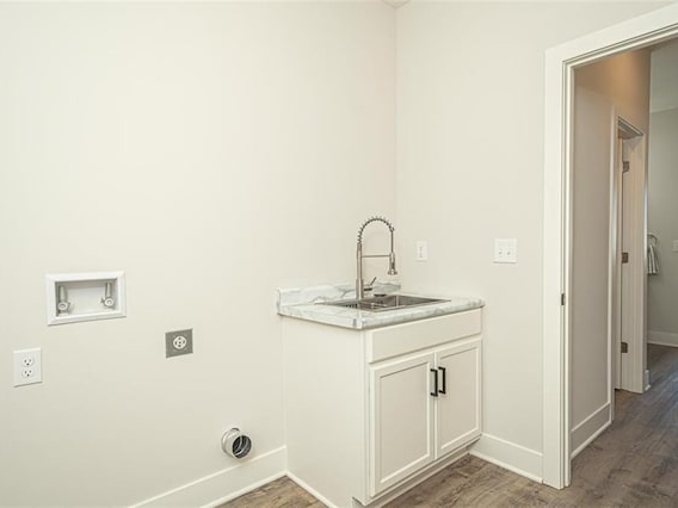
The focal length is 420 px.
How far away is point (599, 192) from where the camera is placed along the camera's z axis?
8.34 feet

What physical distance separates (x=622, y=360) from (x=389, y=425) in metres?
2.56

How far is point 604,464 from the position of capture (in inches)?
87.7

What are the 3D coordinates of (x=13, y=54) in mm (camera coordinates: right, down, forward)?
(-1121, -690, 1481)

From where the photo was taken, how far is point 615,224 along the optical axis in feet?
9.26

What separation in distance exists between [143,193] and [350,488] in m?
1.53

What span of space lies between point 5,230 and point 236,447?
1.31m

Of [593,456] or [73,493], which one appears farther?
[593,456]

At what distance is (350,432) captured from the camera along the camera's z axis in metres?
1.81

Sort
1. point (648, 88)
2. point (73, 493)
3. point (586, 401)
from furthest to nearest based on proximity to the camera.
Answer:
point (648, 88), point (586, 401), point (73, 493)

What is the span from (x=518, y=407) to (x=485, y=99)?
1.65 metres

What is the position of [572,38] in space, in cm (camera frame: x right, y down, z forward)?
(109, -101, 196)

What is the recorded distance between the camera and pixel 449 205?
2.47 metres

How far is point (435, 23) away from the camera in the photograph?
2.52 m

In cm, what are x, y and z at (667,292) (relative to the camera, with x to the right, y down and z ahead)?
(380, 45, 482)

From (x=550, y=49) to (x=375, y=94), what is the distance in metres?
1.00

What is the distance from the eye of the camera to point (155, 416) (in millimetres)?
1803

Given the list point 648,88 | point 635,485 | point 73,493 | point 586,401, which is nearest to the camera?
point 73,493

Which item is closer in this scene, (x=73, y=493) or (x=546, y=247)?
(x=73, y=493)

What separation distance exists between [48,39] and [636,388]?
4.21m

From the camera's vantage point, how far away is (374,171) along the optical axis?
2633 millimetres

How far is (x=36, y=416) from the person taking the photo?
5.04 feet

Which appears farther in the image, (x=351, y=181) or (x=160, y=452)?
(x=351, y=181)
